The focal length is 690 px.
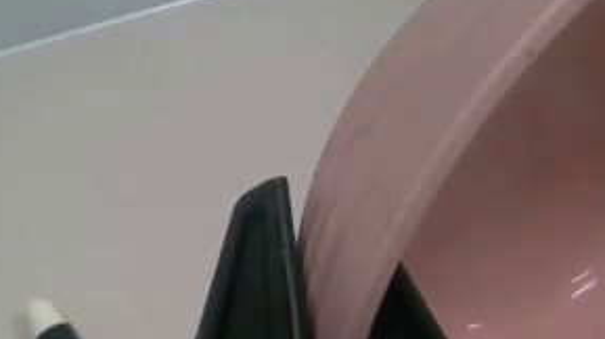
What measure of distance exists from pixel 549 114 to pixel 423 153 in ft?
0.232

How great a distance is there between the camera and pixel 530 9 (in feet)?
0.247

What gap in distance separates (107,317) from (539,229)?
1.005 feet

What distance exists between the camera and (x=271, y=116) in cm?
58.9

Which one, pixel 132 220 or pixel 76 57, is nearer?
pixel 132 220

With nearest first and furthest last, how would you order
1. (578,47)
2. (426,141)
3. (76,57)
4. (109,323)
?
(426,141) → (578,47) → (109,323) → (76,57)

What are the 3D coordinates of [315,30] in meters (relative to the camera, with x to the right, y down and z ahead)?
(0.011, -0.140, 0.729)

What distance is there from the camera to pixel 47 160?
505 millimetres

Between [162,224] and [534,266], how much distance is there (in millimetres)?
347

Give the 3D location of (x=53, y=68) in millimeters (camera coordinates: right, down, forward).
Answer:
(-220, -89, 606)

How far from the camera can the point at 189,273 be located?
0.434 meters

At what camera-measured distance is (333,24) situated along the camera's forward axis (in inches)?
29.28

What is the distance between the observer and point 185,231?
0.463m

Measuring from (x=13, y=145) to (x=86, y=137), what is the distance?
0.180 feet

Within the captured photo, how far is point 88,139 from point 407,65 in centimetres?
47.3

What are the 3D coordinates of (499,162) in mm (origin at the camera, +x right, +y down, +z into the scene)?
(38, -1, 137)

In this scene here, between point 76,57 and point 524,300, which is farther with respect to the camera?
point 76,57

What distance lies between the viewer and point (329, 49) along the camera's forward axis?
700 mm

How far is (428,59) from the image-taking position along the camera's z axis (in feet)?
0.288

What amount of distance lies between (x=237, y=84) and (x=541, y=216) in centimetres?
49.4

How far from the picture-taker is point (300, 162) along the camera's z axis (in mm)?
545

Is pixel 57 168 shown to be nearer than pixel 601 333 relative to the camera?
No

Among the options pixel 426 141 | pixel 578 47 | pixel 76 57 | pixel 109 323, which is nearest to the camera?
pixel 426 141
